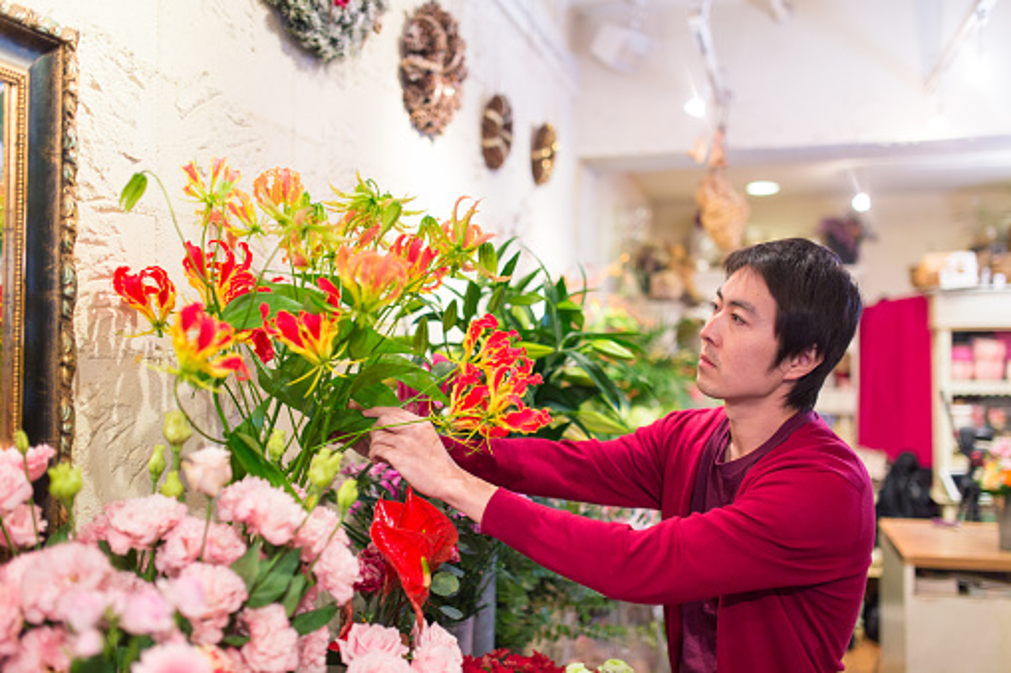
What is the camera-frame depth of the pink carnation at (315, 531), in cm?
85.9
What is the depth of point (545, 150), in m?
3.264
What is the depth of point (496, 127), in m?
2.695
